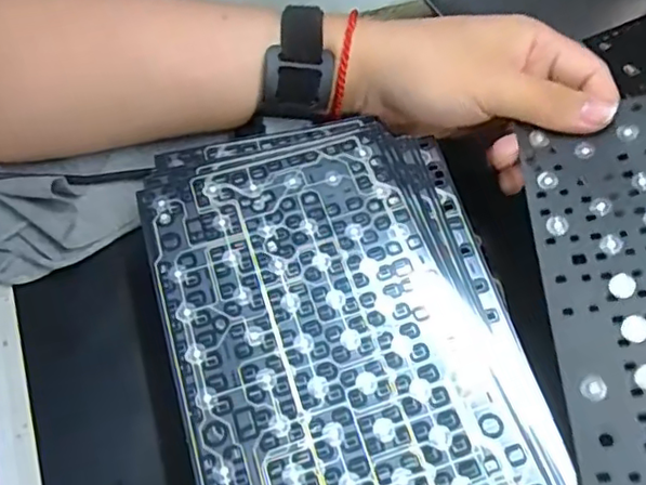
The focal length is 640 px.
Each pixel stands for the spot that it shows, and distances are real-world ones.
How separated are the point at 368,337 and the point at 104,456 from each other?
138mm

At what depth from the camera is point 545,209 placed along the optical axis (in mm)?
290

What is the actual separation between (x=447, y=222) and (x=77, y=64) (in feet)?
0.66

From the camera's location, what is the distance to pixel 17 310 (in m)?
0.33

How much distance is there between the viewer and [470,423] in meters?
0.25

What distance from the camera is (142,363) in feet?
1.07

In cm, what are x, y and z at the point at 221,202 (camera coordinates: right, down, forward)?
(-4.9, -1.9, 30.1)

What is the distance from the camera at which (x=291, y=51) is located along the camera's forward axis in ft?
1.04

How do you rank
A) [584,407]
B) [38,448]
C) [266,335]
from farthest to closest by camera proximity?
[38,448] > [266,335] > [584,407]

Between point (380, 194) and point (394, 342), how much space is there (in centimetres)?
7.3

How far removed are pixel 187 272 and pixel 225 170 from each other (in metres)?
0.06

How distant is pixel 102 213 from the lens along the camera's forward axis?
13.68 inches

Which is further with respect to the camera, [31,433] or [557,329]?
[31,433]

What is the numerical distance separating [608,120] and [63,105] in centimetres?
27.3

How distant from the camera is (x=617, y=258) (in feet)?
0.89

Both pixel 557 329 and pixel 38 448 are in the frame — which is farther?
pixel 38 448

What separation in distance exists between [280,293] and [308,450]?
0.215ft

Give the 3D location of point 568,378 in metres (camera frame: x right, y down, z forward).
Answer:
(0.094, 0.051, 0.254)

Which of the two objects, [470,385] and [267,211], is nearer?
[470,385]

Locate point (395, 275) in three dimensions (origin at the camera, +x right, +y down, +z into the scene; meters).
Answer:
(0.032, 0.014, 0.284)

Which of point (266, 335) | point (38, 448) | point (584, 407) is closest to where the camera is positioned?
point (584, 407)

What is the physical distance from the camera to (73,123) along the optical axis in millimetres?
341

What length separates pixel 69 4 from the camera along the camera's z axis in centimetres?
30.7
